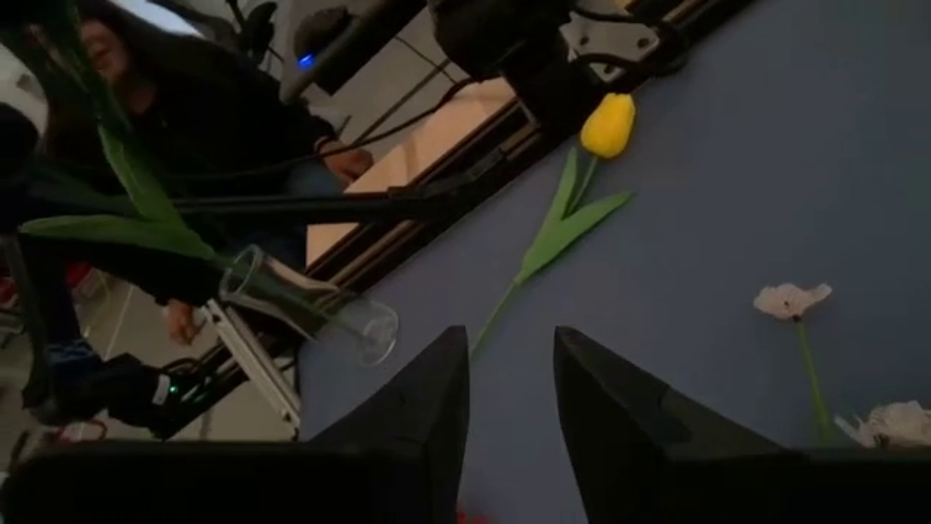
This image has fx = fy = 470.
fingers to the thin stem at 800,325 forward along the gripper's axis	0.116 metres
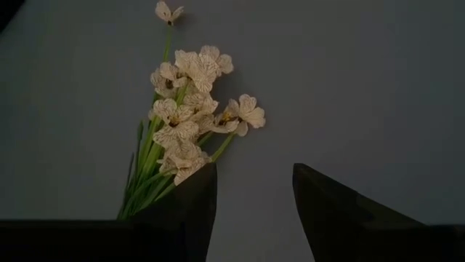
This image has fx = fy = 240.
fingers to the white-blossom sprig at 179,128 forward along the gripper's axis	0.064 metres
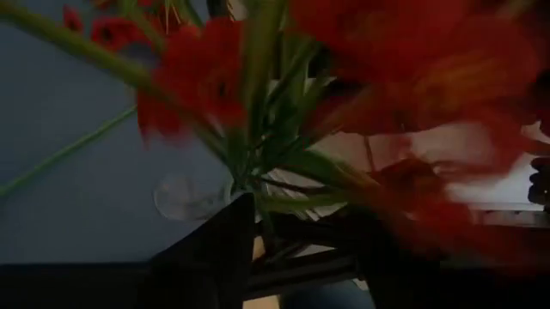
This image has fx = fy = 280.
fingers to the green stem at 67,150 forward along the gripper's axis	0.146 metres
